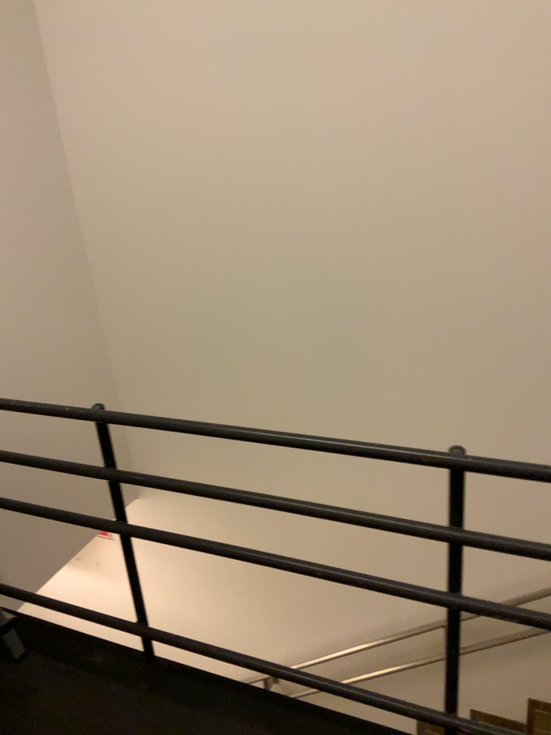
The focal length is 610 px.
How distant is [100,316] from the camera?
3.09 meters

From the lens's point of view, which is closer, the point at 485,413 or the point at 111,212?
the point at 485,413

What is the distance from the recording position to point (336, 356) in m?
2.66

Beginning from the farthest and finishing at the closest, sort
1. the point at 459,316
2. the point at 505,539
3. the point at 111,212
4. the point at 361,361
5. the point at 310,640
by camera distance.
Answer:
1. the point at 310,640
2. the point at 111,212
3. the point at 361,361
4. the point at 459,316
5. the point at 505,539

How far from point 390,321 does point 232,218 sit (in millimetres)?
808

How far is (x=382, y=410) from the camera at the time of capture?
266 cm

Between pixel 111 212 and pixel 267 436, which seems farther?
pixel 111 212

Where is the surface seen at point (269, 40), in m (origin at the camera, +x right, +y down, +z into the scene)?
(-0.02, -1.20, 2.28)

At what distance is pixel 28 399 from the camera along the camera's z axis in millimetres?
2701

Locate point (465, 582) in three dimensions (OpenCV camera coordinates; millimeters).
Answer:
(867, 1015, 2758)

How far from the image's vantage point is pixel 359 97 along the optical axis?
87.5 inches

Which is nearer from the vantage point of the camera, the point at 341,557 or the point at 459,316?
the point at 459,316

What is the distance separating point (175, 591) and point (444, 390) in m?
2.26

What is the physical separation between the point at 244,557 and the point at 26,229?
1.82 meters

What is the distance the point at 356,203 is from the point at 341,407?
90 centimetres

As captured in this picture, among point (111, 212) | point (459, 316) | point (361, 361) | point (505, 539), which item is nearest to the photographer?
point (505, 539)

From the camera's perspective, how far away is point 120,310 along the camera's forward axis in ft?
10.0

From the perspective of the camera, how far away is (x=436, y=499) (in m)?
2.75

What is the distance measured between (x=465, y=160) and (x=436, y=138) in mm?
131

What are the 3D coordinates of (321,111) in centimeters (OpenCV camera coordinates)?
(18, -94, 230)

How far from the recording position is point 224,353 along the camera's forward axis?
114 inches

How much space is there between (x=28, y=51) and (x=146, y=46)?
525 mm

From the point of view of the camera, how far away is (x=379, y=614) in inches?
123
